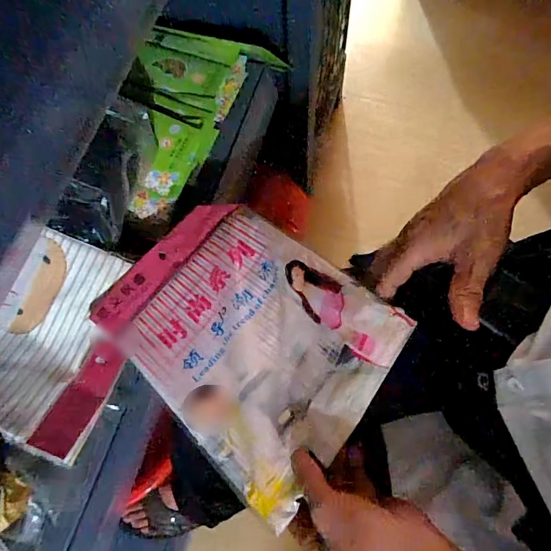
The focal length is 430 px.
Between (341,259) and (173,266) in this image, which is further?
(341,259)

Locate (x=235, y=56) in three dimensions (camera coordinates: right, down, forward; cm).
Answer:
(-6.5, -35.9, 69.8)

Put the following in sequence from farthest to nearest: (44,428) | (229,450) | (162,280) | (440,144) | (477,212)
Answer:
(440,144)
(162,280)
(44,428)
(229,450)
(477,212)

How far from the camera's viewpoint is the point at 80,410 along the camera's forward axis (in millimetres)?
469

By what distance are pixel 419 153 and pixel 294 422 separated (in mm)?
1073

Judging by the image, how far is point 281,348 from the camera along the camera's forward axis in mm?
428

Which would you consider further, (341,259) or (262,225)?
(341,259)

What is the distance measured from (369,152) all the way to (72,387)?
42.03 inches

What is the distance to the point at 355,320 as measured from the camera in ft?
1.22

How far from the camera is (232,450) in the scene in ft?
1.32

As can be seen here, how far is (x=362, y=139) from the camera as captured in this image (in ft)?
4.19

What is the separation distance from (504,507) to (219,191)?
712mm

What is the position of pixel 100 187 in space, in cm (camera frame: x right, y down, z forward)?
(-20.4, -10.3, 49.7)

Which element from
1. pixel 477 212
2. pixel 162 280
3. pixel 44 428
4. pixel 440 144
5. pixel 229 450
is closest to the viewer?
pixel 477 212

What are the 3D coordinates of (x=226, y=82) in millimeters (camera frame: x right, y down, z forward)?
(-78, -309, 684)

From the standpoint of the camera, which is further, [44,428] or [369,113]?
[369,113]

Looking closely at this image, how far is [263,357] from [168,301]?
14.6 centimetres

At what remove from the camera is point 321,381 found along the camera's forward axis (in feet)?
1.27

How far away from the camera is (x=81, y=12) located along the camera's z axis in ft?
1.44

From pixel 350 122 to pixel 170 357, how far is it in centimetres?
101.8

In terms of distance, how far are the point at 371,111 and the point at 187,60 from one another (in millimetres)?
741

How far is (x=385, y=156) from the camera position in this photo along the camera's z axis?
49.93 inches

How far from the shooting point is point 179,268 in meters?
0.53
